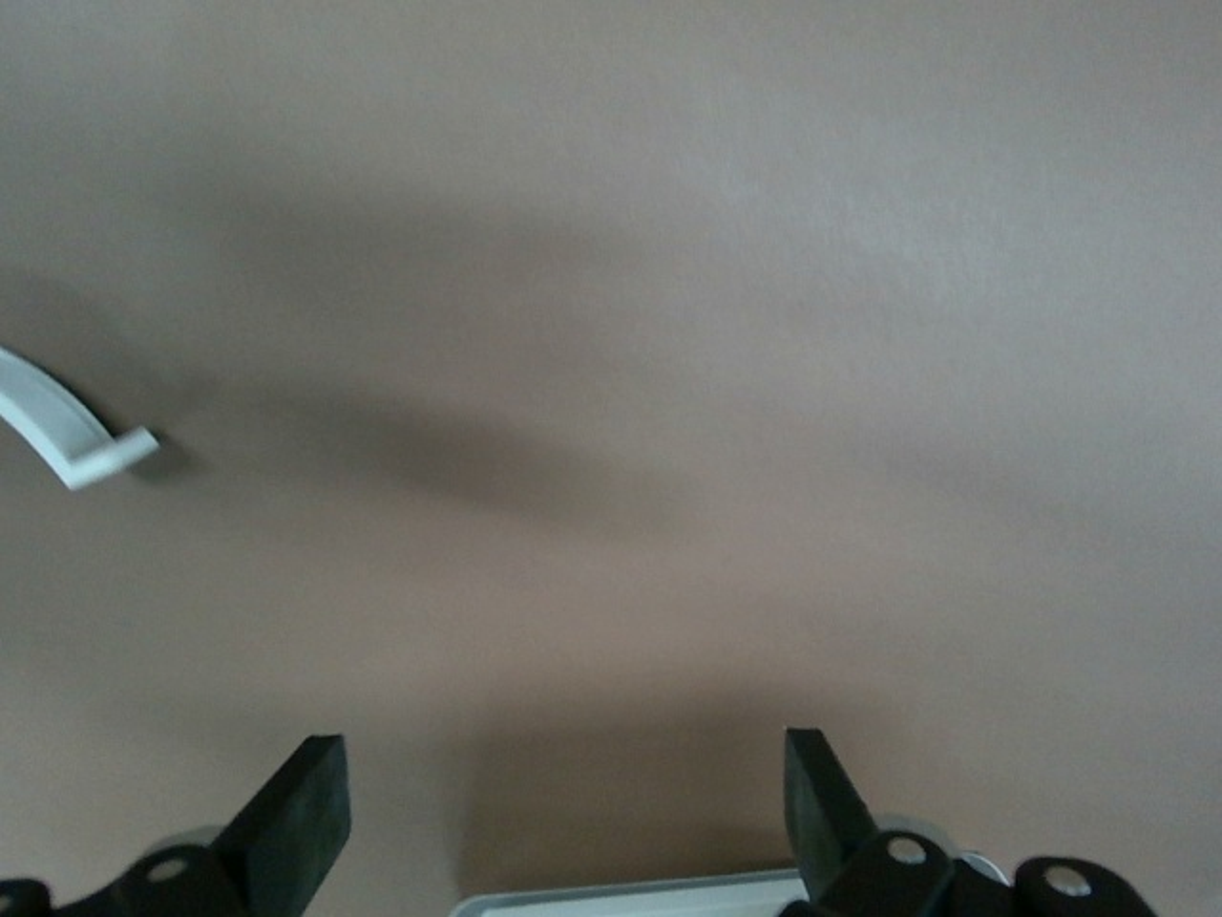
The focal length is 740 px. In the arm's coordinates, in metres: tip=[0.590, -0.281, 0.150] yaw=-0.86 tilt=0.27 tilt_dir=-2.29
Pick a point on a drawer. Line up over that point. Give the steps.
Drawer: pixel (77, 428)
Where the gripper would land: (577, 484)
Error right in the image ≈ -0.191 m
Error up in the image ≈ 0.034 m
Image right, in the arm's axes = (cos(yaw), sin(yaw)) = (cos(-0.86), sin(-0.86)) = (0.652, -0.758)
Image up, in the arm's axes = (-sin(yaw), cos(yaw)) = (0.758, 0.652)
Move = error right × image right + error up × image up = -0.191 × (0.652, -0.758) + 0.034 × (0.758, 0.652) = (-0.099, 0.167) m
Goal = tip + move = (0.590, -0.281) + (-0.099, 0.167) = (0.491, -0.114) m
Length of the move = √((-0.099)² + 0.167²) = 0.194 m
Lined up before the move (within 0.02 m)? 0.194 ≥ 0.02, so no
